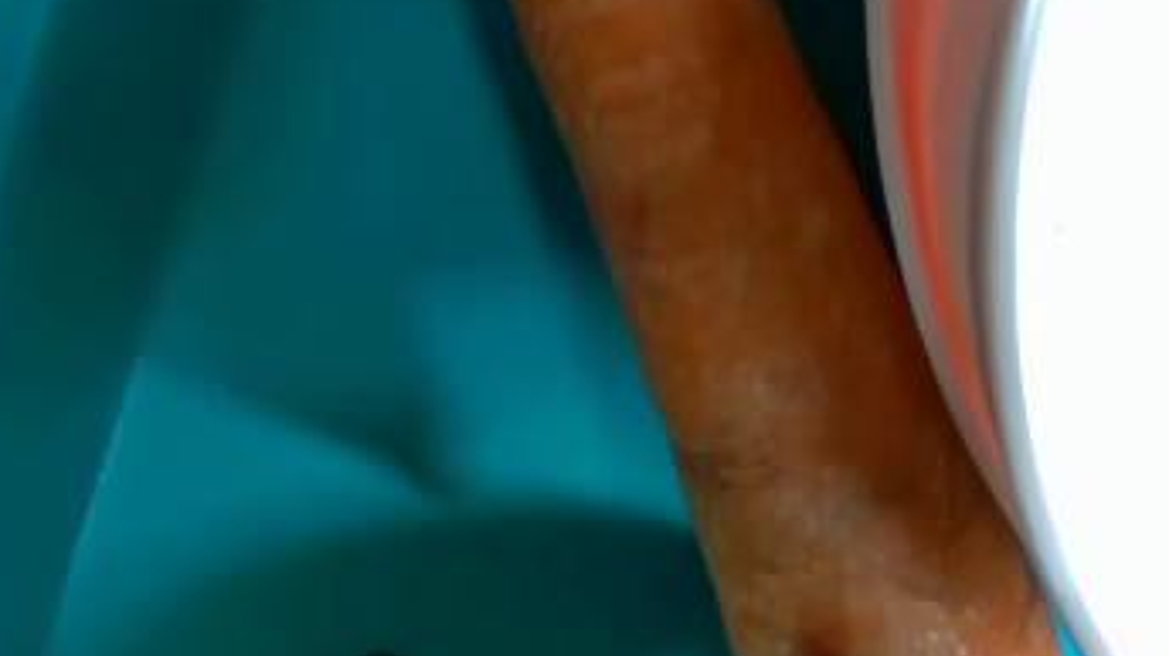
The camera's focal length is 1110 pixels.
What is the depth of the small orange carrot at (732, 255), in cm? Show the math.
Physical size ≈ 2.2 cm
Endpoints: (622, 295), (865, 208)
Size in the image = √((865 − 622)² + (295 − 208)²) = 258 px
Depth = focal length × physical size ÷ size in the image = 1110 × 2.2 ÷ 258 = 9.5 cm
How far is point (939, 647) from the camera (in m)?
0.095
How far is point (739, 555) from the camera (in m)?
0.096
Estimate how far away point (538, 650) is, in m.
0.122
